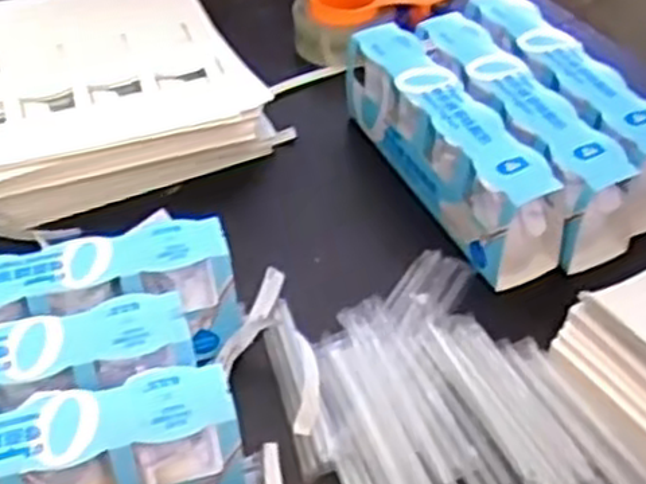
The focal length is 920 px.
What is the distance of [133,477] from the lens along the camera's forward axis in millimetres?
553

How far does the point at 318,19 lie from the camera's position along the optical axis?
3.163ft

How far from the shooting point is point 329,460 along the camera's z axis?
628 mm

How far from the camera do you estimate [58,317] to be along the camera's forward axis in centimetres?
60.6

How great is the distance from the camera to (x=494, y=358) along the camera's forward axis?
68.8cm

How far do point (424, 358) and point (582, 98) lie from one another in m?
0.270

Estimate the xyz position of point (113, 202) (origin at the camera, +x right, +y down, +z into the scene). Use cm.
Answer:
(-18.6, -3.5, 81.4)

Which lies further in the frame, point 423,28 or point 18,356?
point 423,28

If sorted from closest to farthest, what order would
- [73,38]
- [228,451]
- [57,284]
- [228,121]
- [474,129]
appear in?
[228,451] < [57,284] < [474,129] < [228,121] < [73,38]

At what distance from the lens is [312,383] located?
0.648m

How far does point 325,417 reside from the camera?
64.1 cm

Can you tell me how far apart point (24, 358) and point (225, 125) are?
31.7cm

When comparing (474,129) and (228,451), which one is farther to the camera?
(474,129)

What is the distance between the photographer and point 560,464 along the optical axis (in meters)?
0.627

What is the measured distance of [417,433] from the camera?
2.091 ft

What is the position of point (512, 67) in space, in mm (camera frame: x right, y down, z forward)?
(166, -153, 804)

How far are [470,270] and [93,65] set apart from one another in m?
0.417

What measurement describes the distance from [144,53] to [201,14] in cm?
9.6

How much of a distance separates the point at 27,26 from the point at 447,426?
23.78 inches

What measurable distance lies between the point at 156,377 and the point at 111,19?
1.649ft

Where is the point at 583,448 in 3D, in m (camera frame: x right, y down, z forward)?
(0.180, 0.142, 0.634)

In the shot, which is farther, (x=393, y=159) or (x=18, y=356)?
(x=393, y=159)

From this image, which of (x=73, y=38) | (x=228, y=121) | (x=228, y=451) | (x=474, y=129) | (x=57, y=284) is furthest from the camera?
(x=73, y=38)
